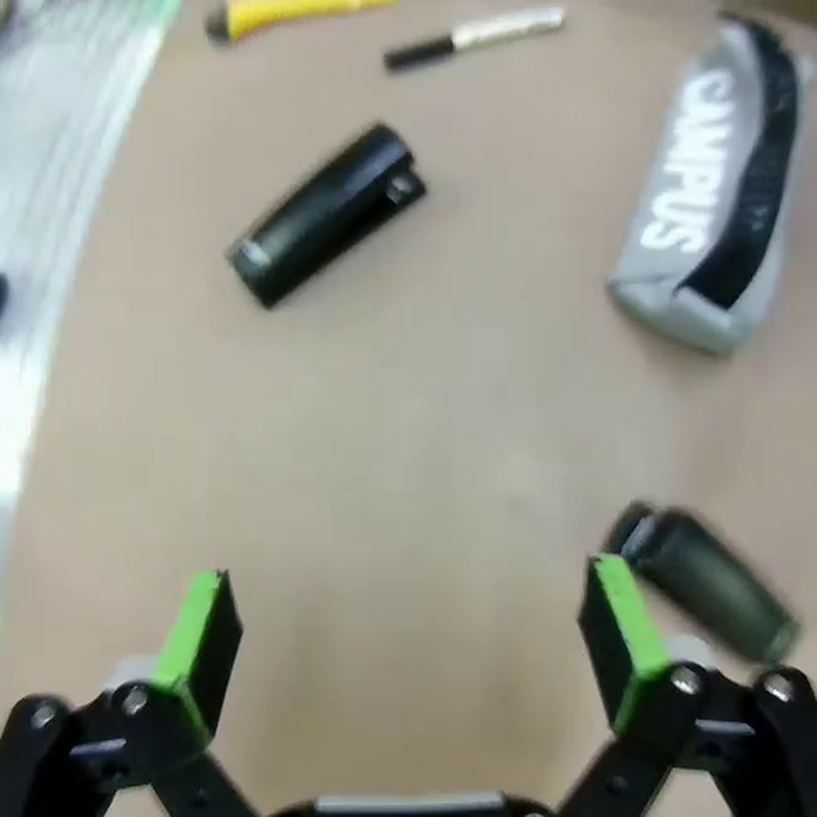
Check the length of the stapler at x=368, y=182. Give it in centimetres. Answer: 11.1 cm
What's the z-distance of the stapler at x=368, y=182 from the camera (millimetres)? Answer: 313 mm
